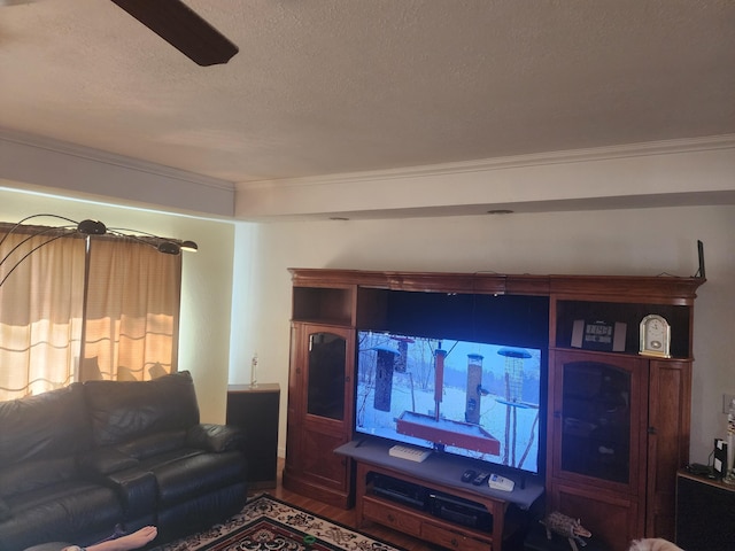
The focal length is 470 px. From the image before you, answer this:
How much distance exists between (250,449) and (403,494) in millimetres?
1401

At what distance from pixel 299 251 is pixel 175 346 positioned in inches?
56.5

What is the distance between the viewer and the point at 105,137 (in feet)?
9.28

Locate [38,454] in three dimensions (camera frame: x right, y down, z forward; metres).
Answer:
(-2.07, 1.13, 2.95)

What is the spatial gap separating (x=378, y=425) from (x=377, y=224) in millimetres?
1660

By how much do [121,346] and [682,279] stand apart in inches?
161

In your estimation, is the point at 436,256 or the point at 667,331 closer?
the point at 667,331

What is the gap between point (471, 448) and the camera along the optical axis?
3189 mm

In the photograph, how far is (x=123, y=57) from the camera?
1743 millimetres

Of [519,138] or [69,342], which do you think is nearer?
[519,138]

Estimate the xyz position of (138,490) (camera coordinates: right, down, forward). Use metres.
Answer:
(-1.42, 1.34, 2.90)

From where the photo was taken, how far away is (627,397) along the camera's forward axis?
2766mm

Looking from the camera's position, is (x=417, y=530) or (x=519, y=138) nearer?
(x=519, y=138)

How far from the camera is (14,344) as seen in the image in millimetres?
3299

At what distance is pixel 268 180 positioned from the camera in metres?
4.02

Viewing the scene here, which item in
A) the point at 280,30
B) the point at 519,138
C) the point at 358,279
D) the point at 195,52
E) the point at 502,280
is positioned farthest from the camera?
the point at 358,279

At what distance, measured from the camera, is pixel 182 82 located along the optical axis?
1.95 meters

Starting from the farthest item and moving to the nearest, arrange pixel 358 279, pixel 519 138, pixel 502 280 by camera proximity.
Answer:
pixel 358 279
pixel 502 280
pixel 519 138

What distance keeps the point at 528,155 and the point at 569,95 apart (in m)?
0.91

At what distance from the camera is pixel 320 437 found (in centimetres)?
385

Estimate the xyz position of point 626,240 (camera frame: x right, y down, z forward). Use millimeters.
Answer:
(1692, -229, 3055)

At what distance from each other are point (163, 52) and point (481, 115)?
137 cm

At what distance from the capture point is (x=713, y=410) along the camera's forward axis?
9.14ft
